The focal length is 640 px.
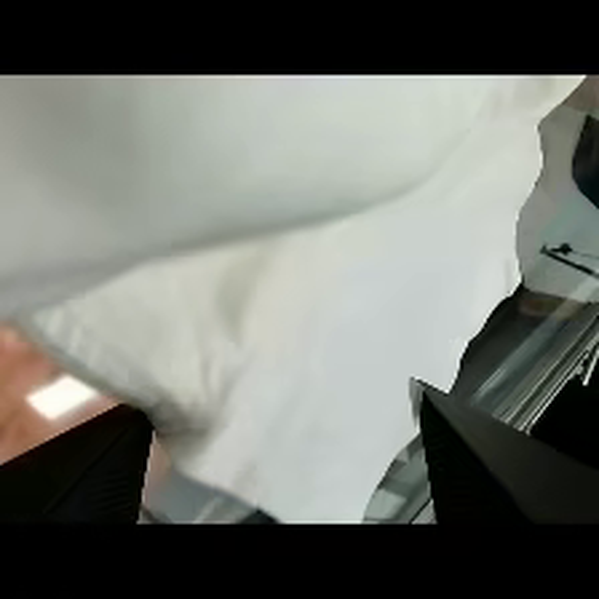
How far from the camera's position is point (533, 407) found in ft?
1.798

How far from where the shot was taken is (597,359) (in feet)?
2.031
